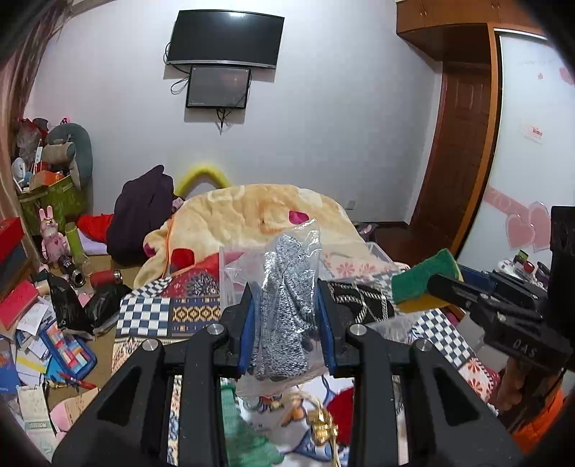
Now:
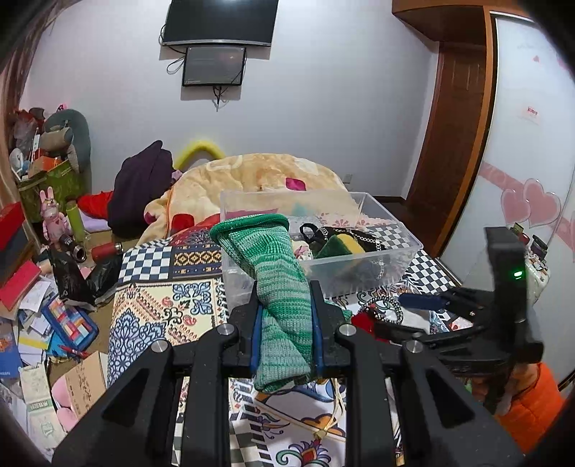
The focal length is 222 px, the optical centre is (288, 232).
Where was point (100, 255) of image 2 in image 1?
[99, 282]
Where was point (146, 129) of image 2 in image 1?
[148, 149]
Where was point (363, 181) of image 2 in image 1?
[366, 207]
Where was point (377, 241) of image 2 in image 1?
[383, 297]
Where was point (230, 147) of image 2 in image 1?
[233, 172]
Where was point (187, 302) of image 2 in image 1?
hidden
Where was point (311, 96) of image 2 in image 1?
[315, 120]
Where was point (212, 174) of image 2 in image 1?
[214, 205]
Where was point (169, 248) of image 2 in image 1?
[167, 299]
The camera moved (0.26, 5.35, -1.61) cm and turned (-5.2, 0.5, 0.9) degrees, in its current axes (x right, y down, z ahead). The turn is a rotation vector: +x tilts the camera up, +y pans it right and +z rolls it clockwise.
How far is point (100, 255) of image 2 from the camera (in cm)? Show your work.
Same point in image 1: (99, 282)
Lens distortion: too large to triangulate
Depth ~ 54.3 cm
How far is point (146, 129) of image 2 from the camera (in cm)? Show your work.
Same point in image 1: (148, 149)
Lens distortion: too large to triangulate
Depth ~ 117.5 cm
